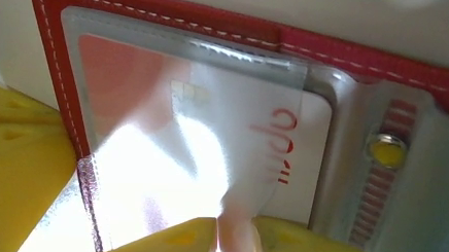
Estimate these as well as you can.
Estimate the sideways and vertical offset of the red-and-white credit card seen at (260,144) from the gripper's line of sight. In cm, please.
Right 0 centimetres, then up 3 centimetres

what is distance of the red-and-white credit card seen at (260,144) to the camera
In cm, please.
Approx. 8 centimetres

